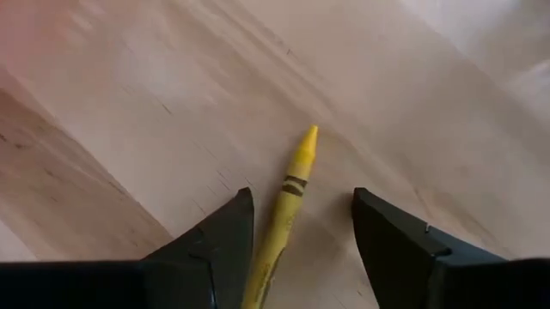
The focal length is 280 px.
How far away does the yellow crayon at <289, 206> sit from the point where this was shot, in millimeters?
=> Roughly 103 millimeters.
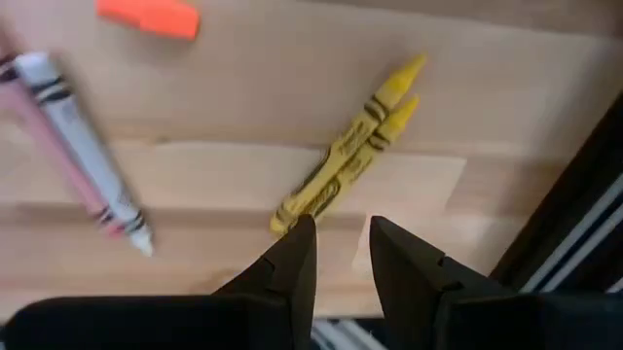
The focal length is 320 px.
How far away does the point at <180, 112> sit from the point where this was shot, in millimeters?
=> Roughly 112 millimeters.
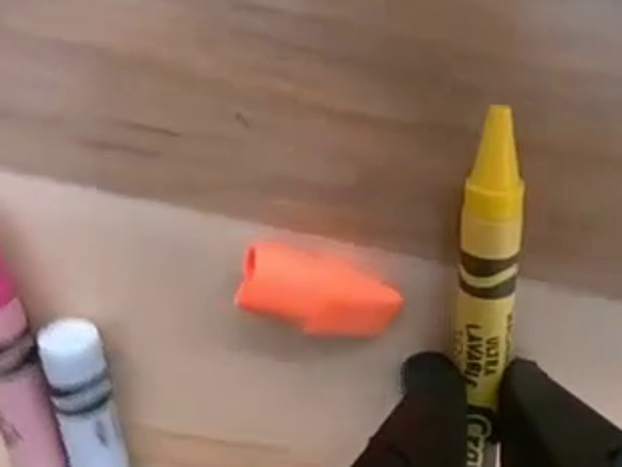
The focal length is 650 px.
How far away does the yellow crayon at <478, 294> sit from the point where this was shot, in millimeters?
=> Roughly 95 millimeters.
